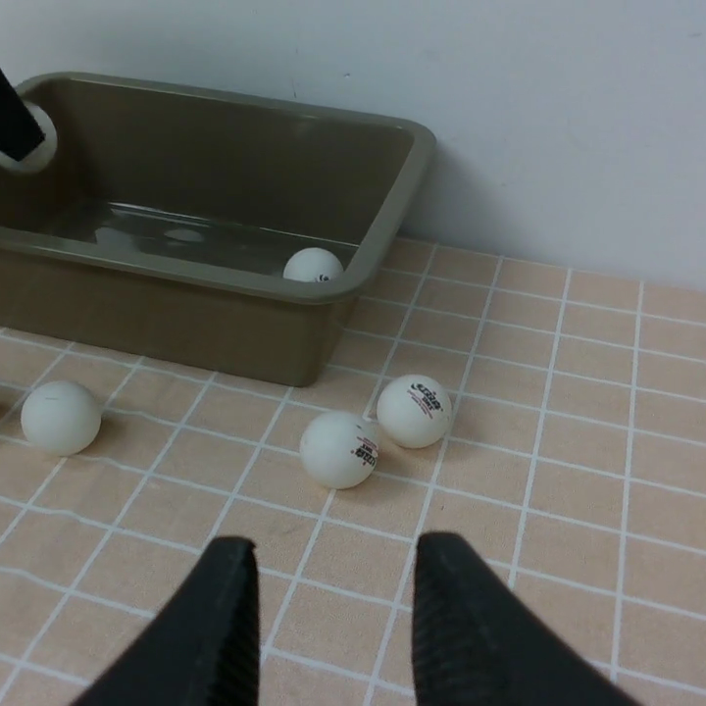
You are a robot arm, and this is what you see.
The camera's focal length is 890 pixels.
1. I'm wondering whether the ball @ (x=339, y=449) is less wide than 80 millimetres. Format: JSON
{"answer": true}
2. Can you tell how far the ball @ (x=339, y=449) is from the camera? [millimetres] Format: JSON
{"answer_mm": 443}
